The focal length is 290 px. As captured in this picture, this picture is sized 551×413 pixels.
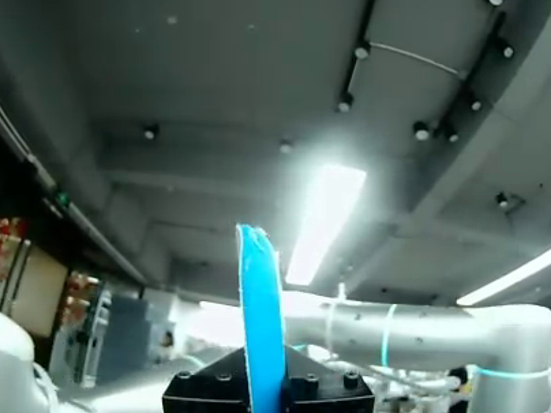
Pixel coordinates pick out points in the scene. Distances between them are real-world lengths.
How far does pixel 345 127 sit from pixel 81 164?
277.7cm

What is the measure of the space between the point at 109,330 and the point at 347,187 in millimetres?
2110

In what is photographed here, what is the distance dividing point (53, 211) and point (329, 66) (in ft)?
13.267

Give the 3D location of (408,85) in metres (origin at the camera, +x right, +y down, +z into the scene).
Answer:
(1.015, -0.967, 1.928)

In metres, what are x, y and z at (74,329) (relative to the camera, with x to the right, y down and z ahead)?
(-3.300, 1.881, 3.550)

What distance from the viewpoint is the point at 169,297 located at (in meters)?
4.671

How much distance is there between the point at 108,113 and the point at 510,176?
14.039 feet

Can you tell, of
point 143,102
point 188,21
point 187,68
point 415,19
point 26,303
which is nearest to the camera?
point 415,19

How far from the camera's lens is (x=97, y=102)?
252.8cm

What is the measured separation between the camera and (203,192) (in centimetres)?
328.9

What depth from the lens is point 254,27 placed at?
181.6cm

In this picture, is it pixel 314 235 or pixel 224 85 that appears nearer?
pixel 224 85

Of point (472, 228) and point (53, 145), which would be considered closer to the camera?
point (53, 145)

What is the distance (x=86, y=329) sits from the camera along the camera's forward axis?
11.719 ft

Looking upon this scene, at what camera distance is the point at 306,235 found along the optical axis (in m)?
2.773

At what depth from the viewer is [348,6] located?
60.55 inches

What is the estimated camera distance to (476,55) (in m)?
1.477

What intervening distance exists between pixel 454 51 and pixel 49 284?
5767 mm

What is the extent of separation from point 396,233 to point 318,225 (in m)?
0.974

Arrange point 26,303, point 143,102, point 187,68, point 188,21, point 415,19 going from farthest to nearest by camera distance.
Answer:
point 26,303
point 143,102
point 187,68
point 188,21
point 415,19

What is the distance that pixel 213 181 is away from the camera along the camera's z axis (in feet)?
9.457

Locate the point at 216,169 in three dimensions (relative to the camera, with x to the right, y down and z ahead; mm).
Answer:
(-602, -386, 2913)

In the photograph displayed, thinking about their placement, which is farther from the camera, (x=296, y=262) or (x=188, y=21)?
(x=296, y=262)
